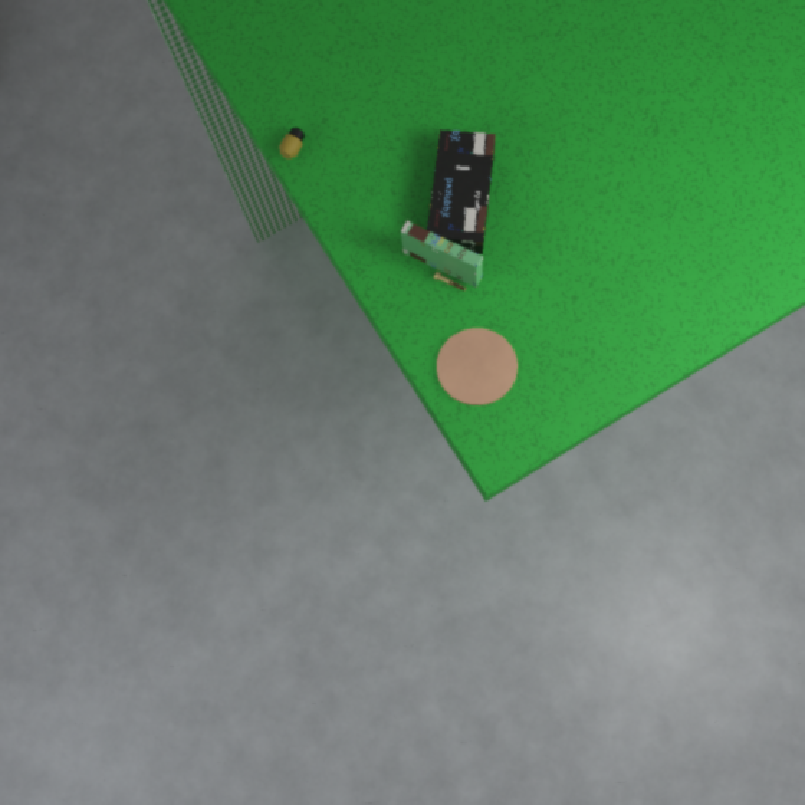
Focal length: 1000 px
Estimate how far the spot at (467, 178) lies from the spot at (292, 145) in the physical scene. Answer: 214 mm
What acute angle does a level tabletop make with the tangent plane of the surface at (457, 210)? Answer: 0 deg
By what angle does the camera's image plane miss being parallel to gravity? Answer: 73 deg
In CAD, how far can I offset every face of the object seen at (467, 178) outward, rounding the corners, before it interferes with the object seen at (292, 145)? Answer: 162 mm
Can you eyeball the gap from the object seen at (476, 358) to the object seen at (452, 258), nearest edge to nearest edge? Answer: 51 mm
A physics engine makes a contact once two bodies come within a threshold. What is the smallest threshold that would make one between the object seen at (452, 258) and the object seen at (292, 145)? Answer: 176 mm
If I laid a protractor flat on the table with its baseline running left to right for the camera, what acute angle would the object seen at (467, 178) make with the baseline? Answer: 83 deg
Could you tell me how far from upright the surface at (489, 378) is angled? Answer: 90 deg
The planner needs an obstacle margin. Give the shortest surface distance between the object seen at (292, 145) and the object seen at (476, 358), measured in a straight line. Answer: 295 mm
